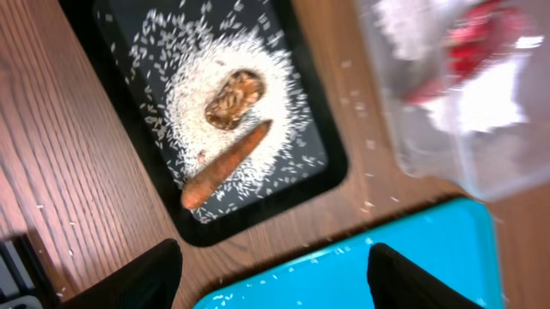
**The gripper needs to line up with the black tray at 201,235; what side-to-side move does that take in cm?**
left 7.8

**Tell me the along-axis distance from the gripper's tips to the black tray at 201,235. Measure in cm. Digits only.**
15.6

**how far left-right is the carrot at 201,187 relative to the hand
Measure in cm.**
left 7.4

